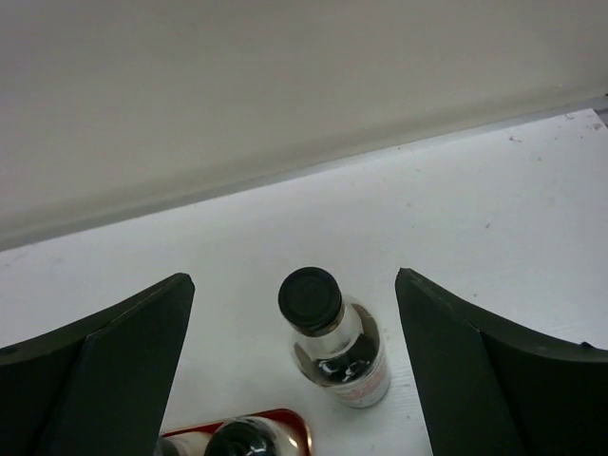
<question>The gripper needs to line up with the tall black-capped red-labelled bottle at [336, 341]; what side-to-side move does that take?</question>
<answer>My estimate is 2 cm right.</answer>
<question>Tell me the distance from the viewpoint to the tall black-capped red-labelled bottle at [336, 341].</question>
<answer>21 cm.</answer>
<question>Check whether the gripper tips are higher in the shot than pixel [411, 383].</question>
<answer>Yes.</answer>
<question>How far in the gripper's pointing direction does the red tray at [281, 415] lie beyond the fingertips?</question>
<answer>2 cm more.</answer>
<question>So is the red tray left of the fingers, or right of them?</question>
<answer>The answer is left.</answer>
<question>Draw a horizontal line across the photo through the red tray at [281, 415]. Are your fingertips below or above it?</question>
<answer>In the photo, the fingertips are above the red tray at [281, 415].</answer>
